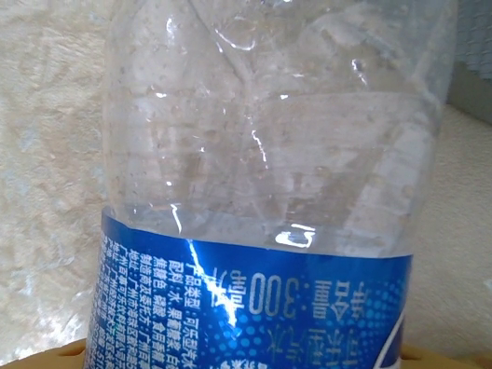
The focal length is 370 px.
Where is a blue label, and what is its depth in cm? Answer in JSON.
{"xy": [225, 345], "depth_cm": 5.4}
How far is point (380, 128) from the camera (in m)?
0.104
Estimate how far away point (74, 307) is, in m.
0.105
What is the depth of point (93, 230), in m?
0.105
